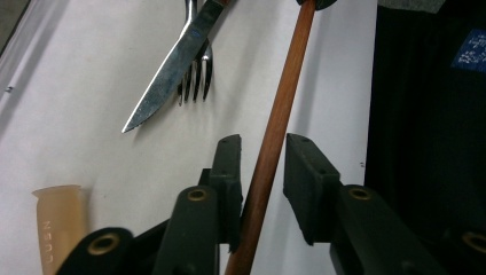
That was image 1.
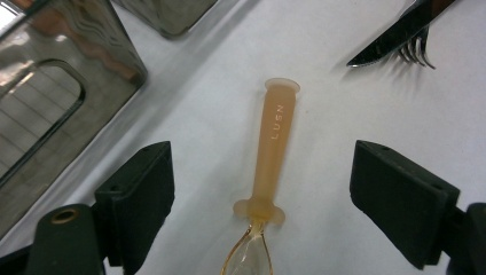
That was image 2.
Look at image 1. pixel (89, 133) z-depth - 15 cm.
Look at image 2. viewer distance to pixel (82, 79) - 11 cm.
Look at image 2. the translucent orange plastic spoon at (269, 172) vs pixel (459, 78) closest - The translucent orange plastic spoon at (269, 172).
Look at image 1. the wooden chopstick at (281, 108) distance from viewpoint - 9 cm.
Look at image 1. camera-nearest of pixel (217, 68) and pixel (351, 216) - Pixel (351, 216).
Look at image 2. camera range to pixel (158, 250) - 13 cm.
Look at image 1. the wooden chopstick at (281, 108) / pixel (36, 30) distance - 19 cm.
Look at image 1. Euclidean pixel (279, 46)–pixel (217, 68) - 4 cm.
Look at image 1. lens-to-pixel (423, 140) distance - 19 cm.
